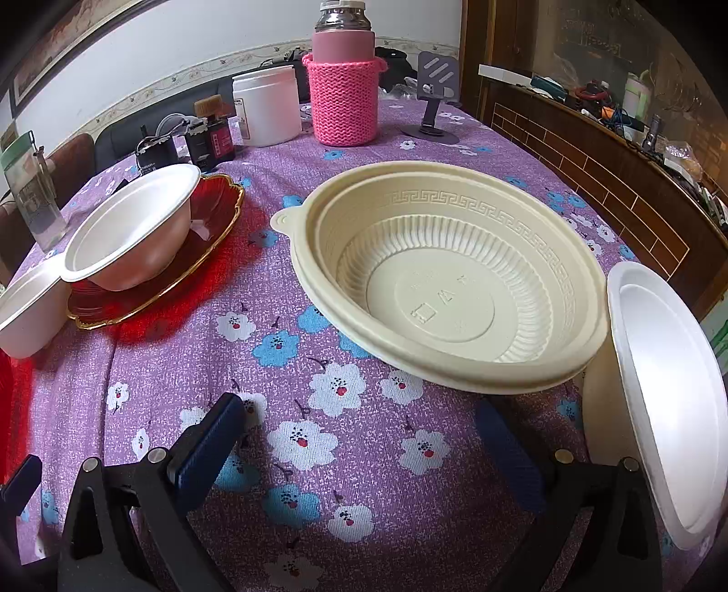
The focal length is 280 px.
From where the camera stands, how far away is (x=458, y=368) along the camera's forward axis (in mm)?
68

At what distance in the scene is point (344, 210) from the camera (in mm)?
135

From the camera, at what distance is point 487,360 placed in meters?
0.124

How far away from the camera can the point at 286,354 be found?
0.128 meters

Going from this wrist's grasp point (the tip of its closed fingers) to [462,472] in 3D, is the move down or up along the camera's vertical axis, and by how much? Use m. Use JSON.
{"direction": "down", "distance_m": 0.028}

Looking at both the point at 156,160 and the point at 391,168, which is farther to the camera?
the point at 156,160

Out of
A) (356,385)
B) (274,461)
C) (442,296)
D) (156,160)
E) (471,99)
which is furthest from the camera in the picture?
(471,99)

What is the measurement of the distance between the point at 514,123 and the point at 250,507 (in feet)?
4.157

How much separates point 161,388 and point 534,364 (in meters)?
0.163

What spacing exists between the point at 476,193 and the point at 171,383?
0.207m

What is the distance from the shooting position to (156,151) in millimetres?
244

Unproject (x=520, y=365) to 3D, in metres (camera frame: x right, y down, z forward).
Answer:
(0.048, 0.015, 0.072)

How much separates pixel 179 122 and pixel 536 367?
1.488ft

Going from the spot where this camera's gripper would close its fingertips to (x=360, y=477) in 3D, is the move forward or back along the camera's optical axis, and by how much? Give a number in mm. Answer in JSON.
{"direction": "back", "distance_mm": 34}

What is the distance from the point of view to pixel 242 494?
0.089 meters

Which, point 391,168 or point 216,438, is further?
point 391,168

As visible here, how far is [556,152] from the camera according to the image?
629mm

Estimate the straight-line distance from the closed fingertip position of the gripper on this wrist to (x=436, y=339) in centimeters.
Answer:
4.4

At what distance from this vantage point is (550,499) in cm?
4.8

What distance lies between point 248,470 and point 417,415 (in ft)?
0.247

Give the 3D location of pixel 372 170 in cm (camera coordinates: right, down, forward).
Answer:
(0.7, -8.1, 14.5)

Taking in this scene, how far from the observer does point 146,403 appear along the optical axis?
108 mm

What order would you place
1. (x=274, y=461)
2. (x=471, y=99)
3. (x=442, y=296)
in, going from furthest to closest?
(x=471, y=99)
(x=442, y=296)
(x=274, y=461)

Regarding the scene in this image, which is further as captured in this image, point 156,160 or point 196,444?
point 156,160

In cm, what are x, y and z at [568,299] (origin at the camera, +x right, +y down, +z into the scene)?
(10.3, -0.7, 11.0)

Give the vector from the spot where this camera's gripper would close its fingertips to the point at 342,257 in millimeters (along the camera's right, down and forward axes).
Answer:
(-9, -64, 6)

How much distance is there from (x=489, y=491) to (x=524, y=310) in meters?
0.097
